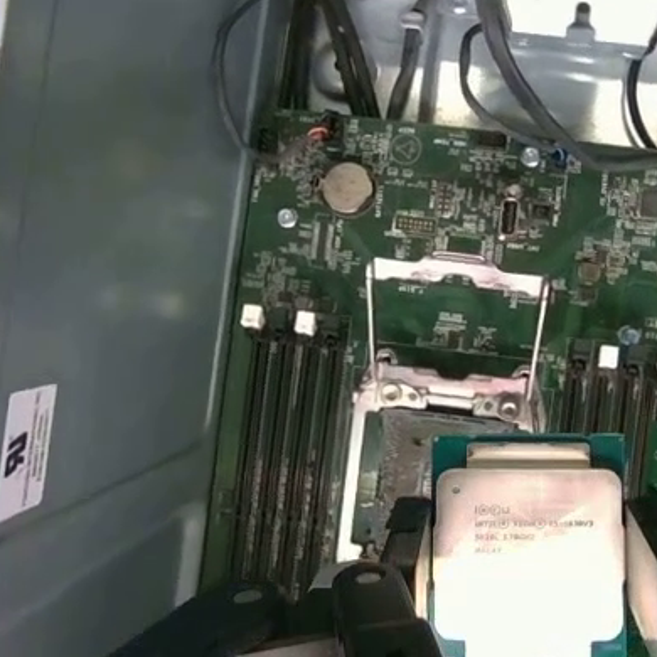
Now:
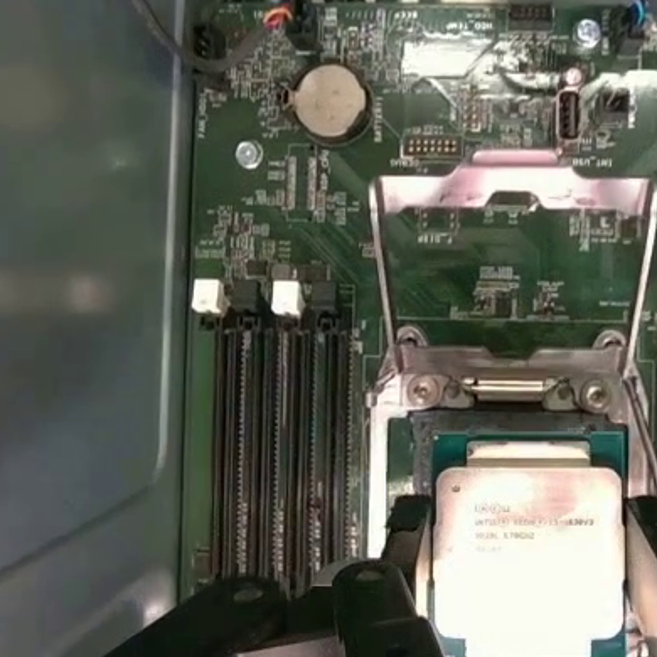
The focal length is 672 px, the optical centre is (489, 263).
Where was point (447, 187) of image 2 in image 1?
[415, 268]
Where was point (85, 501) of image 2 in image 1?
[164, 445]
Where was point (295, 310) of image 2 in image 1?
[310, 332]
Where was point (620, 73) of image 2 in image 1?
[551, 187]
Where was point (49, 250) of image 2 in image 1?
[163, 285]
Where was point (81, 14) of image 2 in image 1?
[195, 133]
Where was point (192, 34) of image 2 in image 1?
[257, 135]
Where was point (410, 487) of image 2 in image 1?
[376, 460]
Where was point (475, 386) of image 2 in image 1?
[428, 394]
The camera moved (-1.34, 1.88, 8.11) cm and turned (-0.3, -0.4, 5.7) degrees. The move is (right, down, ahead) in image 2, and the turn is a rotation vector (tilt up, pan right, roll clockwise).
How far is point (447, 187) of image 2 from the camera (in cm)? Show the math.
Match in image 1: (415, 268)
Lens distortion: small
Corrected for the turn = (415, 268) rotated by (0.3, 0.4, -5.7) degrees = (420, 272)
Disparity in y = 272 - 187 = 85 px
Pixels from centre = 272 - 263 = 9 px
Depth = (focal length * move down - pixels from centre * move ahead) / disparity = (672 * 1.88 - 9 * 8.11) / 85 = (1263.36 - 72.99) / 85 = 1190.37 / 85 = 14.0 cm
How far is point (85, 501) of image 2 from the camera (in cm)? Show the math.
Match in image 1: (164, 445)
Lens distortion: small
Corrected for the turn = (164, 445) rotated by (0.3, 0.4, -5.7) degrees = (190, 472)
Disparity in x = 190 - 85 = 105 px
Pixels from centre = 190 - 489 = -299 px
Depth = (focal length * move right - pixels from centre * move ahead) / disparity = (672 * (-1.34) - (-299) * 8.11) / 105 = (-900.48 - (-2424.89)) / 105 = 1524.41 / 105 = 14.5 cm
